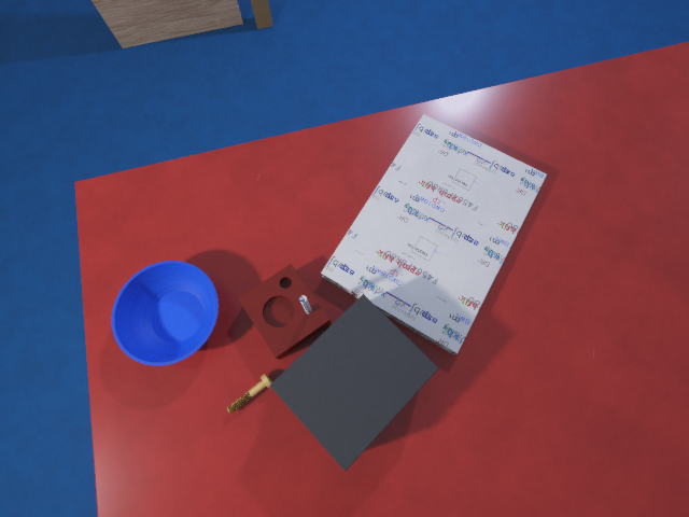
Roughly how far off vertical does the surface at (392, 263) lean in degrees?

90

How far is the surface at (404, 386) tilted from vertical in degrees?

90

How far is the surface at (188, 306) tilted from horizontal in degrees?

0

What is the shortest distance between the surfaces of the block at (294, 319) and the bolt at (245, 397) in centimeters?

2

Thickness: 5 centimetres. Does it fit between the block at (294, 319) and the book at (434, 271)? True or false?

false

